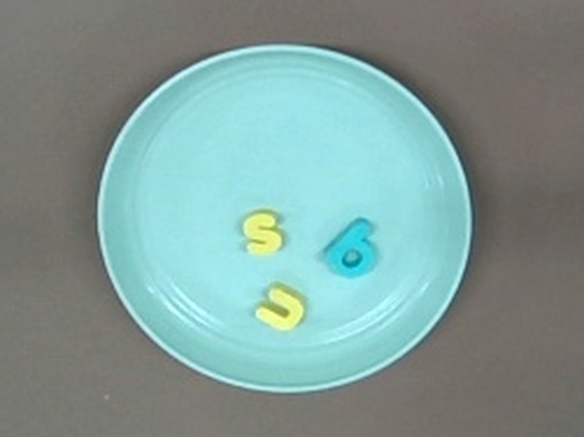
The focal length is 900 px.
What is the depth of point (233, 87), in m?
0.472
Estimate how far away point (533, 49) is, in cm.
47.1
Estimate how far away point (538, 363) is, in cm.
52.8
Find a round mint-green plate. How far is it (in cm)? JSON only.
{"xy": [305, 133], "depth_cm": 48.2}
